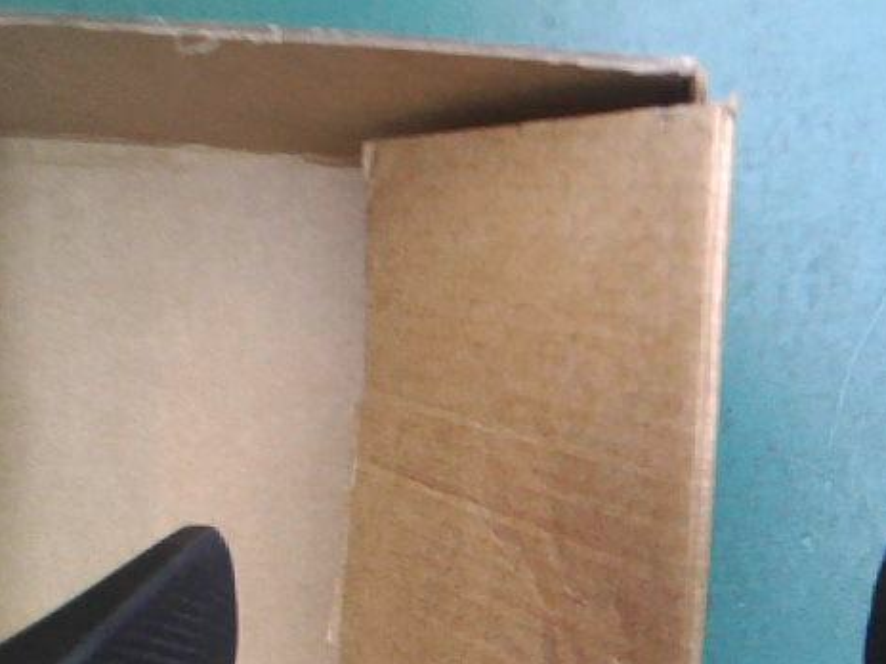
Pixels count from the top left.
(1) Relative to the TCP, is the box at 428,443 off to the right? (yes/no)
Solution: no
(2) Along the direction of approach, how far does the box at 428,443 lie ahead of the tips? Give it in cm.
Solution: 7.4 centimetres
